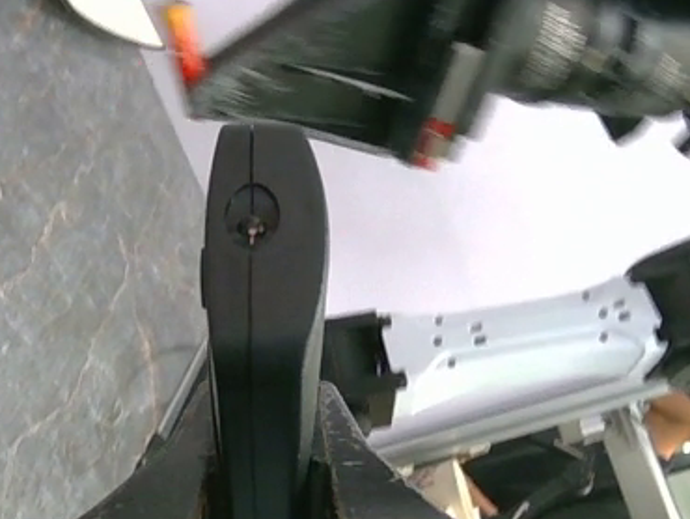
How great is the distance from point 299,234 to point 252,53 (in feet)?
0.630

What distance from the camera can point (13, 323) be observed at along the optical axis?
0.364 m

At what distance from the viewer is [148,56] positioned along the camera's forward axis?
729 mm

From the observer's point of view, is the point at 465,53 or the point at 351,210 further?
the point at 351,210

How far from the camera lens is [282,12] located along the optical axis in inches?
10.42

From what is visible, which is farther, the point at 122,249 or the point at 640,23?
the point at 122,249

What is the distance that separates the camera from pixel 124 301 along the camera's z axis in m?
0.498

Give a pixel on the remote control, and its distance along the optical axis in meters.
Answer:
(263, 286), 0.077 meters

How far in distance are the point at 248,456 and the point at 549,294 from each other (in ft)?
2.622

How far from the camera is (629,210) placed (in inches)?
32.06

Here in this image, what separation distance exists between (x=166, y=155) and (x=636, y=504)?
34.13 inches

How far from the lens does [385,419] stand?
51.1 cm

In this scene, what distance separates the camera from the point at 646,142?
790mm

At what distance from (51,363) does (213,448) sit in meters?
0.316

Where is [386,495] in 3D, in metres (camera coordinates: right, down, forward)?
(0.005, 0.028, 0.086)

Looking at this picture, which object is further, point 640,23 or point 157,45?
point 157,45

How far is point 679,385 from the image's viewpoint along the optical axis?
0.548 meters

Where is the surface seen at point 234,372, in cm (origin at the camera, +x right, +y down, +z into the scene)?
(-1.2, 1.2, 7.7)
